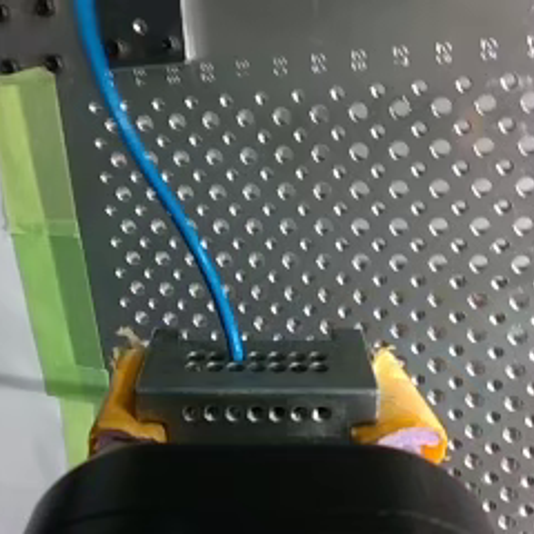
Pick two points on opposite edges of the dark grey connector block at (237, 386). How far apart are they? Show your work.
Physical span ~ 4.2 cm
Endpoints: (136, 386), (374, 386)
Span in pixels = 374 - 136 = 238 px
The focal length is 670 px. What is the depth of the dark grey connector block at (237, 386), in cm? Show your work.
Distance = focal length * physical span / span in pixels = 670 * 4.2 / 238 = 11.8 cm
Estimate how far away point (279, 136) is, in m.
0.355
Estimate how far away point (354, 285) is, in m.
0.371
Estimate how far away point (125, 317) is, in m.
0.427
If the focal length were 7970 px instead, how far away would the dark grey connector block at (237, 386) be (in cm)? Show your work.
Distance = focal length * physical span / span in pixels = 7970 * 4.2 / 238 = 140.6 cm
